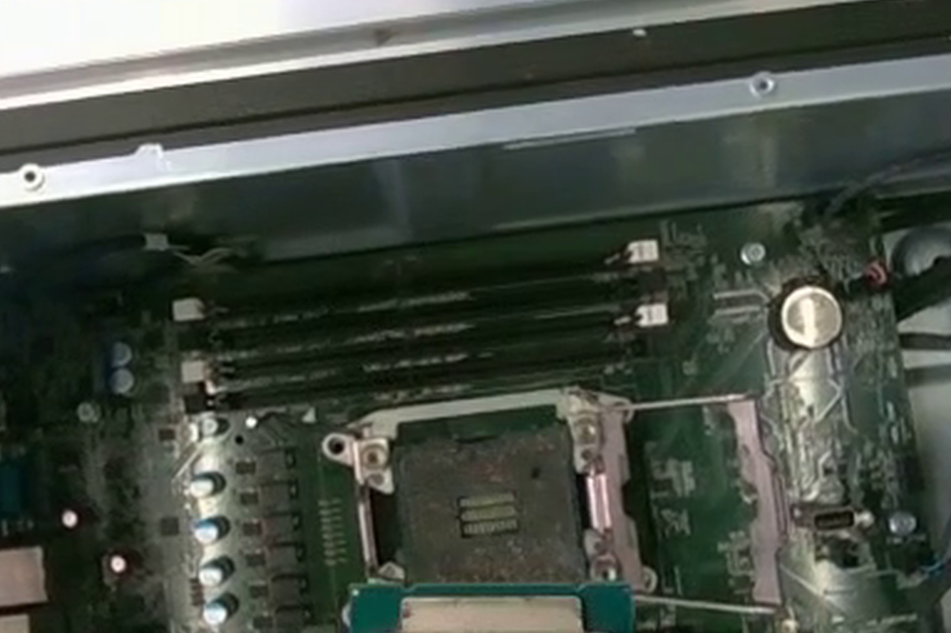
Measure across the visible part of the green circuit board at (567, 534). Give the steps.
Actual size ≈ 28.2 cm
Opposite edges: (51, 588), (915, 498)
Size in the image = √((915 − 51)² + (588 − 498)²) = 869 px
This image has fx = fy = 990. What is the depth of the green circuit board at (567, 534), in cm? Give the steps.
Distance from the camera = focal length × actual size ÷ size in the image = 990 × 28.2 ÷ 869 = 32.1 cm
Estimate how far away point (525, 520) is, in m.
0.321
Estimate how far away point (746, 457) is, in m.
0.325
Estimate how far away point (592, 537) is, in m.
0.320
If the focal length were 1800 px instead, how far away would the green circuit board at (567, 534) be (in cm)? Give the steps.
Distance from the camera = focal length × actual size ÷ size in the image = 1800 × 28.2 ÷ 869 = 58.4 cm
